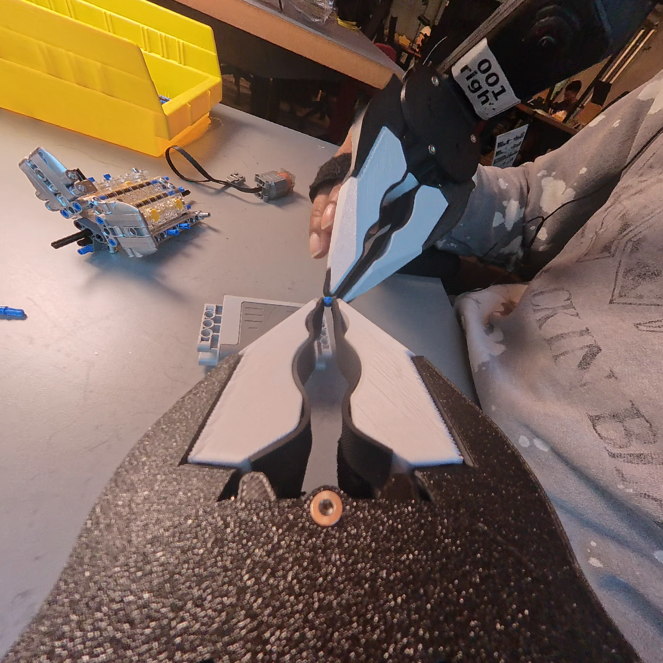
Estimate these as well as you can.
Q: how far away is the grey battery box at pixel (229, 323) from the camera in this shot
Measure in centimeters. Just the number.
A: 18.4
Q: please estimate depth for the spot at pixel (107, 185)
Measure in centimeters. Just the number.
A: 22.0
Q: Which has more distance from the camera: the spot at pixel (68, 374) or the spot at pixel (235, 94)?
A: spot at pixel (235, 94)
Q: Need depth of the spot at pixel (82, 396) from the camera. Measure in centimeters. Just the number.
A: 16.0
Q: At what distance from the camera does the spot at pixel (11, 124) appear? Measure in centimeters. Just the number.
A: 29.4
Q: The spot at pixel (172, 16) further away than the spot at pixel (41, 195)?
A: yes
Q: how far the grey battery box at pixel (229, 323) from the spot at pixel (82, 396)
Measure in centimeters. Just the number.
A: 9.1
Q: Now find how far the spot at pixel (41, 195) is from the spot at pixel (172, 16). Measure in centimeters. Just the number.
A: 36.8
